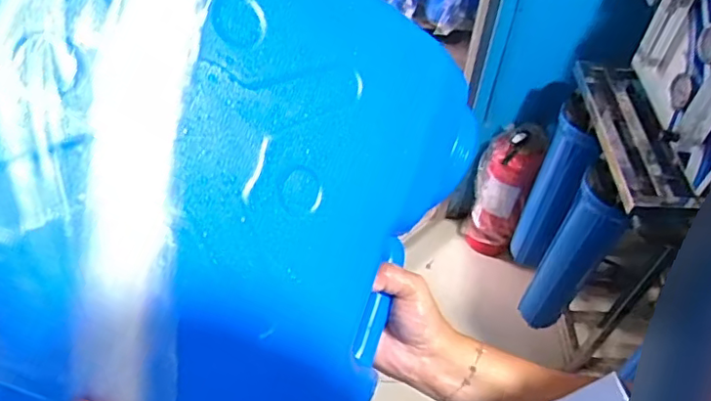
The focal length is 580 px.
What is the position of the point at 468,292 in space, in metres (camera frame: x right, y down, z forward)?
(0.336, 0.275, 1.713)

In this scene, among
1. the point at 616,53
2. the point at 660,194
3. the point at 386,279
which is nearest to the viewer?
the point at 386,279

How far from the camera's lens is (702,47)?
998mm

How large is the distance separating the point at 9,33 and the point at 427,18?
2107mm

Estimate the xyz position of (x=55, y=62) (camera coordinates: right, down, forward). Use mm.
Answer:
(-136, -63, 261)

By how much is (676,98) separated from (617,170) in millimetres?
164

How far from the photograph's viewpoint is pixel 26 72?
0.255 meters

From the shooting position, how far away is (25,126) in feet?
0.837

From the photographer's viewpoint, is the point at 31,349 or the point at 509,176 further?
the point at 509,176

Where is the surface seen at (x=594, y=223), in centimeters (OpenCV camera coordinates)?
(46.2, 4.4, 111.4)

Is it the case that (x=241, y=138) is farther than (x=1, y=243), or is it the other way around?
(x=241, y=138)

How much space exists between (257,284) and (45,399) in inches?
4.49

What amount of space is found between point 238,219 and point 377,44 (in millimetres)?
160

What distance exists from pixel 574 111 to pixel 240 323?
3.485 feet

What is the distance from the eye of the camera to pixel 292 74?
13.16 inches

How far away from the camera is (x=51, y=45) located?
0.260 metres

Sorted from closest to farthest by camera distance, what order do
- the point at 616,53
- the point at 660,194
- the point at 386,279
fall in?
1. the point at 386,279
2. the point at 660,194
3. the point at 616,53

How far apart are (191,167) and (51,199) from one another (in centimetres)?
6.7

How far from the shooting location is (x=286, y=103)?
0.331m

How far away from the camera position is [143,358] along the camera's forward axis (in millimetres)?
288

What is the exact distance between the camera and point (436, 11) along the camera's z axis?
2.181 metres

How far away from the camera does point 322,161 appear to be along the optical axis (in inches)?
13.62
